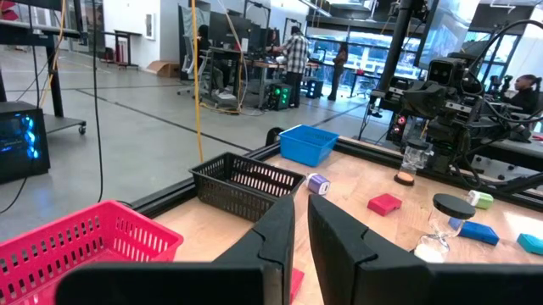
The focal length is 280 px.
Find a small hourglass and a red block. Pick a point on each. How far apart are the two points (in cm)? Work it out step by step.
Small hourglass: at (453, 211), depth: about 31.9 cm
Red block: at (383, 203), depth: about 48.6 cm
Offset across the image: about 2.5 cm
Depth offset = 48.6 - 31.9 = 16.7 cm
Distance = sqrt(offset across the image^2 + depth offset^2) = sqrt(2.5^2 + 16.7^2) = 16.9 cm
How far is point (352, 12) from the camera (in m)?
4.45
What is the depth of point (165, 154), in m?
2.39
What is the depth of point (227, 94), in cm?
421.4
